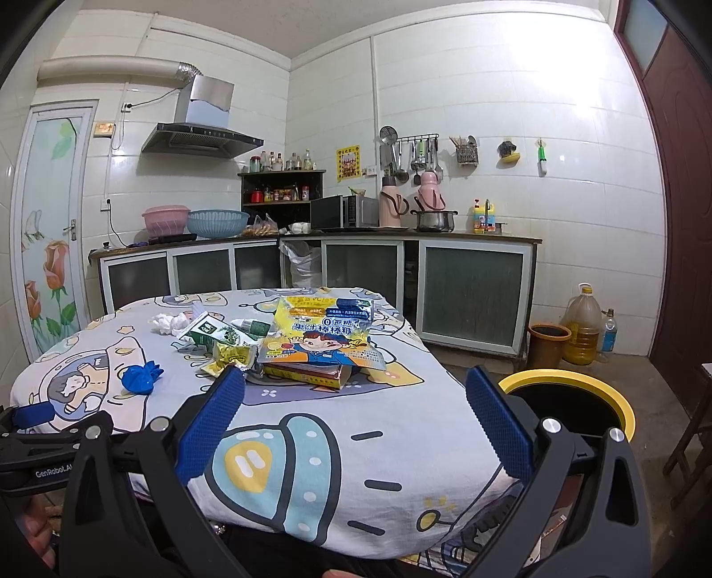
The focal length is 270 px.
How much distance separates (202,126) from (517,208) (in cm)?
228.0

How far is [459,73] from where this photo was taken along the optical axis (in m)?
1.544

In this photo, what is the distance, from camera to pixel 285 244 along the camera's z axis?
2064 mm

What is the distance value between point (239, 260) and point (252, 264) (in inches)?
4.84

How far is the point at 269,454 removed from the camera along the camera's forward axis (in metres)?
0.207

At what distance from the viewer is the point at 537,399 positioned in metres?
0.411

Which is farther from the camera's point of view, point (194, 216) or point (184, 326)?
point (194, 216)

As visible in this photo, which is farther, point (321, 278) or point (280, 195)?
point (280, 195)

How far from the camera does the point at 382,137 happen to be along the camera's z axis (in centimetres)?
200.5

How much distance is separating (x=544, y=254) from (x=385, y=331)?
1600mm

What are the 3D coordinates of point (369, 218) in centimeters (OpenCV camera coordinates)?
(10.1, -53.5, 203.3)

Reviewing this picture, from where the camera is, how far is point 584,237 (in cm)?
133.6

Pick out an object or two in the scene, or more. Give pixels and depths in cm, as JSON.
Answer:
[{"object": "yellow-rimmed bin", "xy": [565, 400], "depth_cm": 38.3}]

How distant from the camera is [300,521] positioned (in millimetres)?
155

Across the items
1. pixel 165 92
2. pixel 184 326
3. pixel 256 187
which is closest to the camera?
pixel 184 326

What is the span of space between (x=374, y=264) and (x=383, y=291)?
0.573 feet

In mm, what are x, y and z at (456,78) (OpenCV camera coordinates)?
(790, -1669, 1571)

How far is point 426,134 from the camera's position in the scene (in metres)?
1.831
